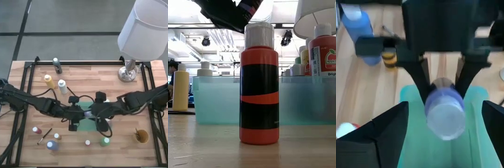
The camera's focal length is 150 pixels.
<question>Shift needed to aim at the pale cap seen at [445, 116], excluding any forward motion in millimetres? No need to be exact. Return JSON. Use signs: + is left and down.</question>
<answer>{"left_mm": 3, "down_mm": 1}</answer>
<question>depth from camera for the pale cap seen at [445, 116]
(Unit: millimetres) No need to be exact. Return JSON.</question>
<answer>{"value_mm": 103}</answer>
